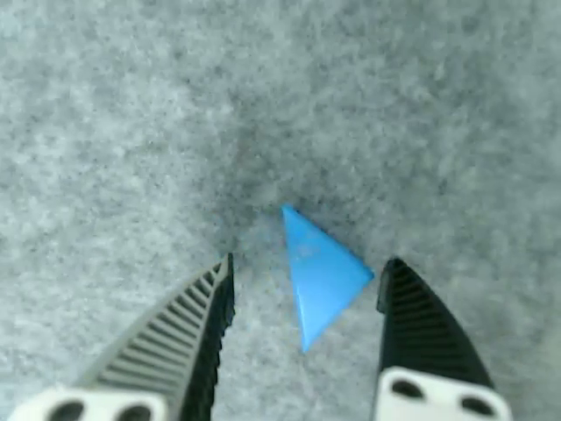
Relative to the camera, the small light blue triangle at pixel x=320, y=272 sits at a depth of 12.6 cm.
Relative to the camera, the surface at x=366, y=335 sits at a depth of 13.9 cm.
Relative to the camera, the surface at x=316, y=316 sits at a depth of 12.7 cm.
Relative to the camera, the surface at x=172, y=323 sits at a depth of 9.5 cm.
